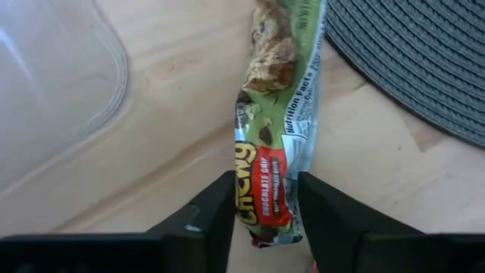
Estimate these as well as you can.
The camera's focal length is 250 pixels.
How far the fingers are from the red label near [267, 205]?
17 mm
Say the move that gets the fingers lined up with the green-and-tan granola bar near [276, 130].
Right: 3 mm; up: 25 mm
